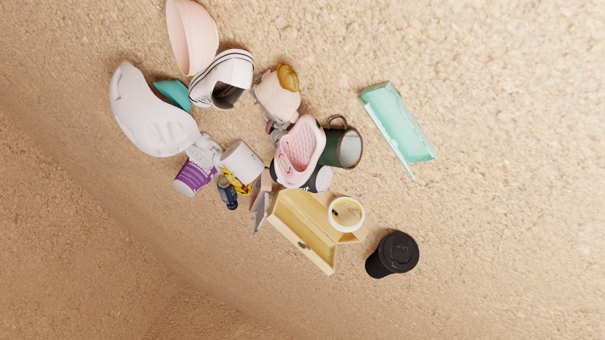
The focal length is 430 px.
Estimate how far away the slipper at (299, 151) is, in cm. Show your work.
Opposite edges: (312, 116), (281, 184)
Real span across the line of sight: about 15.9 cm
Span in the image = sqrt((312 - 281)^2 + (184 - 116)^2) = 75 px
Depth = focal length * real span / span in the image = 430 * 15.9 / 75 = 91.2 cm
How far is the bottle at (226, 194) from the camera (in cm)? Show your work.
Opposite edges: (219, 176), (235, 209)
Real span across the line of sight: about 12.7 cm
Span in the image = sqrt((235 - 219)^2 + (209 - 176)^2) = 37 px
Depth = focal length * real span / span in the image = 430 * 12.7 / 37 = 147.6 cm
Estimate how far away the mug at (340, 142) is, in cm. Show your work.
Opposite edges: (341, 115), (332, 166)
Real span across the line of sight: about 11.1 cm
Span in the image = sqrt((341 - 332)^2 + (166 - 115)^2) = 52 px
Depth = focal length * real span / span in the image = 430 * 11.1 / 52 = 91.8 cm
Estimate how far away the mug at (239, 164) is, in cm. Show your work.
Opposite edges: (227, 148), (257, 177)
Real span across the line of sight: about 11.8 cm
Span in the image = sqrt((257 - 227)^2 + (177 - 148)^2) = 42 px
Depth = focal length * real span / span in the image = 430 * 11.8 / 42 = 120.8 cm
